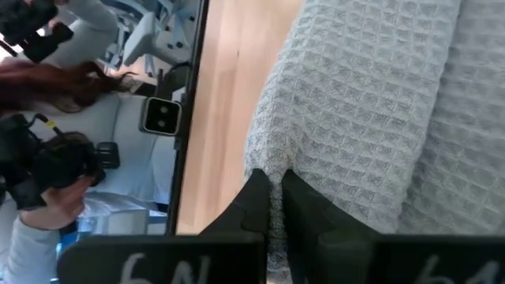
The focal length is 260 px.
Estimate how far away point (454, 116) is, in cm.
10.7
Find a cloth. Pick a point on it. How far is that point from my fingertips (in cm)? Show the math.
Where the fingertips would meet: at (276, 186), depth ≈ 10.9 cm
Cloth: at (339, 126), depth ≈ 10.4 cm
Forward = object depth - fingertip depth = 10.4 - 10.9 = -0.5 cm
Right of the fingertips ≈ 2.5 cm
Down from the fingertips ≈ -2.5 cm
Straight-line distance = sqrt(forward^2 + right^2 + down^2) = sqrt((-0.5)^2 + 2.5^2 + (-2.5)^2) = 3.6 cm
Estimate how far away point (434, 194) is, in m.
0.107
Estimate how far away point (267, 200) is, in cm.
7.7
